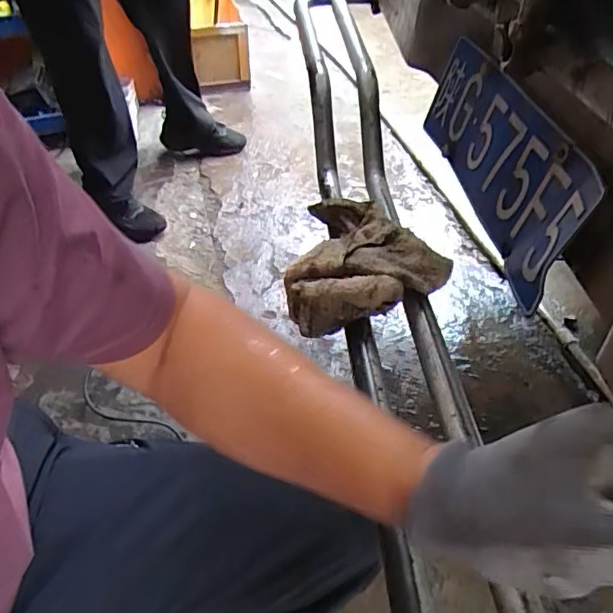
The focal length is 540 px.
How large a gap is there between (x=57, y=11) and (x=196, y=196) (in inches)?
23.38

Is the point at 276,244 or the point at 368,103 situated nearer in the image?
the point at 368,103

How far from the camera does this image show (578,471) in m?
0.21

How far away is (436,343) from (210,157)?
140.7 cm

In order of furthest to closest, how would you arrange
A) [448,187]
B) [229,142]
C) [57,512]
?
[448,187], [229,142], [57,512]

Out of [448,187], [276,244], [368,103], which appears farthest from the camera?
[448,187]

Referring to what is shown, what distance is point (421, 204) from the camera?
1555 mm

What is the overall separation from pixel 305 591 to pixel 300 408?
291mm

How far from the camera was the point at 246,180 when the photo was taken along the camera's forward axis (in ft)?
5.66

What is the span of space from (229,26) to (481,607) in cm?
221.8

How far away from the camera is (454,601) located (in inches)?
30.07

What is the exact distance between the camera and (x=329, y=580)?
0.52 metres

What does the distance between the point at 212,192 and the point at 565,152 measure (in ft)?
4.27

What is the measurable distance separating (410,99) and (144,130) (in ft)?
4.11

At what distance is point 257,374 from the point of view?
1.108ft

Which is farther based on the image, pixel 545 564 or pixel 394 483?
pixel 394 483

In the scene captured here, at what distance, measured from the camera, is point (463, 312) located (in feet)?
4.03

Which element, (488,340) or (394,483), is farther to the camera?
(488,340)

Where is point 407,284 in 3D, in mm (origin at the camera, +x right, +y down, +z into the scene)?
(114, -25, 606)

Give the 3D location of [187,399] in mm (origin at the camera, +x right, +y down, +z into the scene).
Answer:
(-81, 63, 363)

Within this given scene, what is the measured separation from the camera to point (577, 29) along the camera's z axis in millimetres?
392

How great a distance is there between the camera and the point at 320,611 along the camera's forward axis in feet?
1.75

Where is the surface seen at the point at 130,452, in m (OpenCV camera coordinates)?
(-0.179, 0.148, 0.544)
